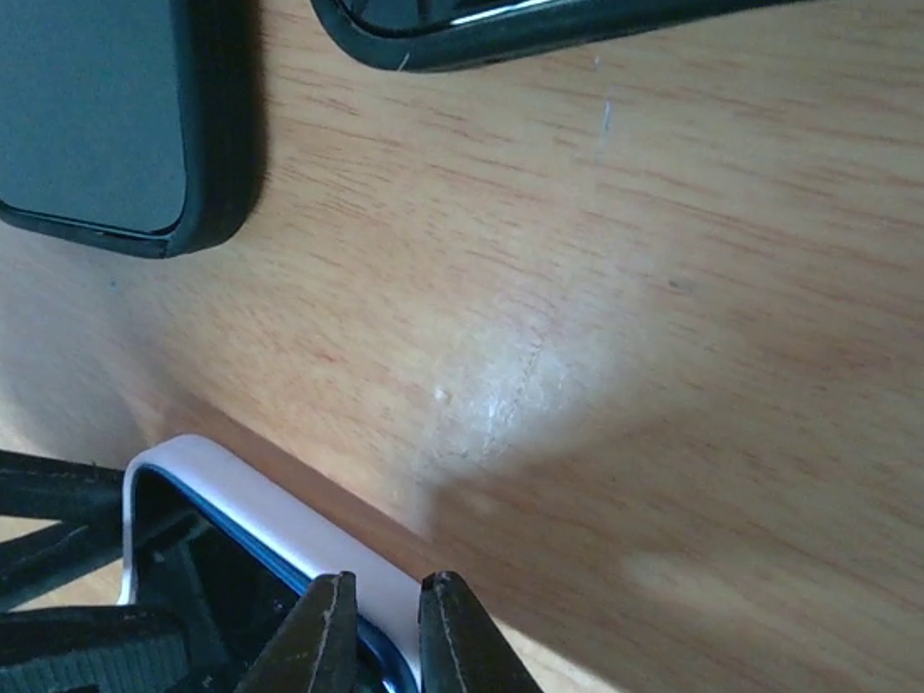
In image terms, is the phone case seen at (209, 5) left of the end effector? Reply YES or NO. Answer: YES
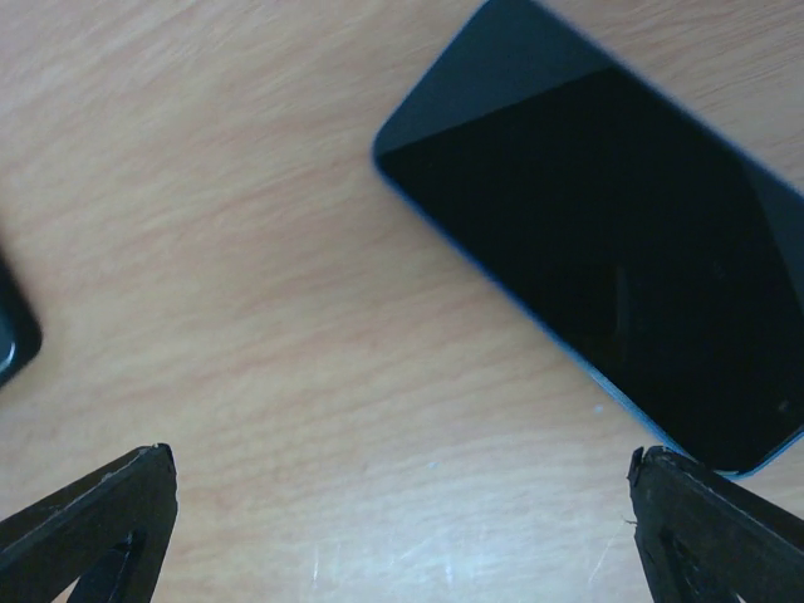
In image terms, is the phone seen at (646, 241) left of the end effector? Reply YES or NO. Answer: NO
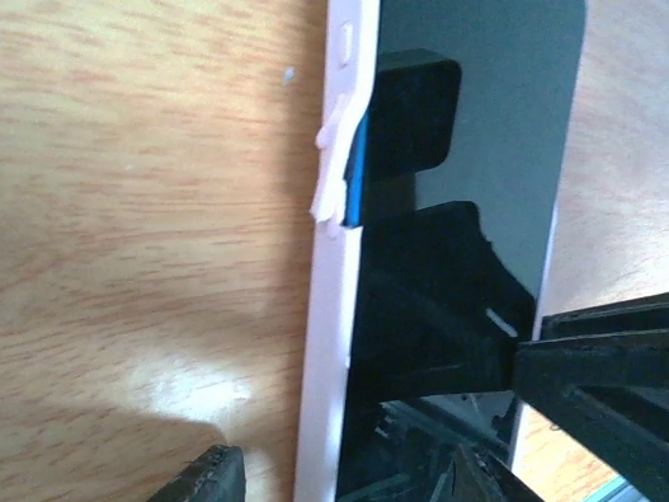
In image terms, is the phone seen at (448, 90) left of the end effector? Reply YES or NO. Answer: NO
